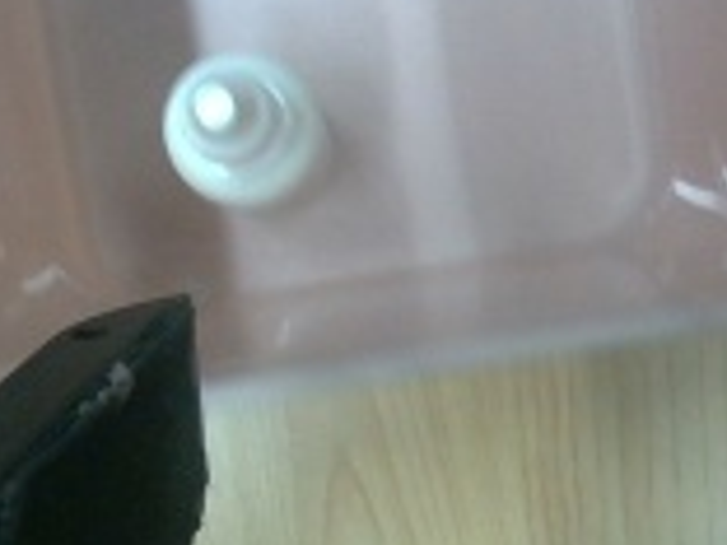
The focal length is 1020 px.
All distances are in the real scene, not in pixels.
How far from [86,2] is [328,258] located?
3.27 inches

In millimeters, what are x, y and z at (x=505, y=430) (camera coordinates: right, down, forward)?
(37, 41, 259)

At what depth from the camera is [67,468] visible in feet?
0.243

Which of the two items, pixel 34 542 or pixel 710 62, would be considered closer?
pixel 34 542

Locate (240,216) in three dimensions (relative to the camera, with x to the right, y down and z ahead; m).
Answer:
(-0.029, -0.014, 0.256)

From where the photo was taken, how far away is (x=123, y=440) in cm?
8.2

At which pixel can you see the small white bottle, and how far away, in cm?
(240, 128), 24.5 cm

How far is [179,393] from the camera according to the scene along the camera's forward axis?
93 millimetres

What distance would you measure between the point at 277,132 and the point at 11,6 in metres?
0.068

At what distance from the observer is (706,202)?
25.0cm

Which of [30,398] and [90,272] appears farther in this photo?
[90,272]

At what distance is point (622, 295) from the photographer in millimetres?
252

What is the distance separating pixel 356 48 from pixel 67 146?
7.3 centimetres

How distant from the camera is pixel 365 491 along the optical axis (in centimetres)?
26.1

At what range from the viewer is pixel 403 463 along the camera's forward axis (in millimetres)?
260

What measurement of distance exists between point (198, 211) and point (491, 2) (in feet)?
0.290

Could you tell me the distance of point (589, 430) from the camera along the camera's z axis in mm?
259
